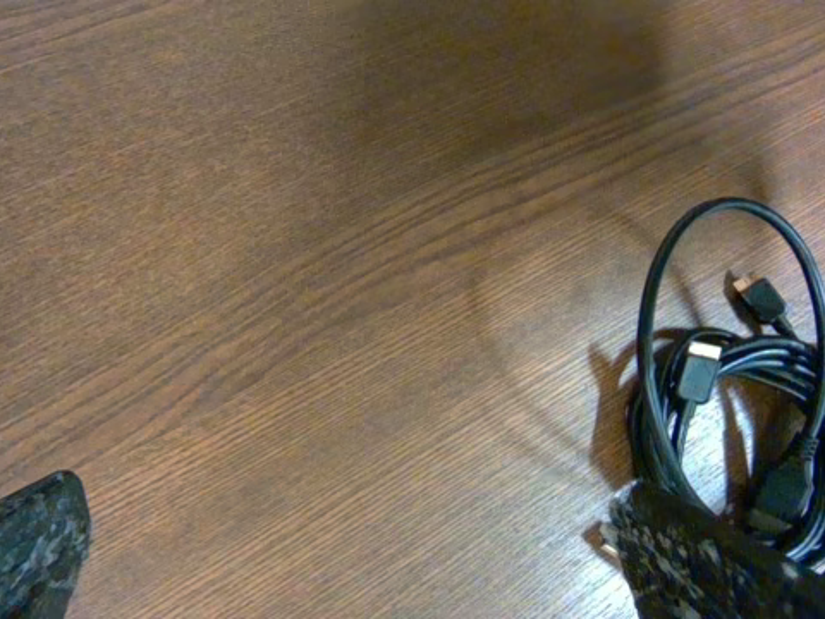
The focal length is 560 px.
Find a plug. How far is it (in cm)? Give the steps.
Location: (782, 497)
Edge pixels: (765, 532), (812, 438)
Size in the image = sqrt((812 - 765)^2 + (532 - 438)^2) = 105 px
Real size: about 5.0 cm
Distance from the camera = focal length * real size / size in the image = 560 * 5.0 / 105 = 26.7 cm
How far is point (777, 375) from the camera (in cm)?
27.5
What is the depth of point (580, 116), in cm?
29.7
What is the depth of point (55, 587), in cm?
8.4
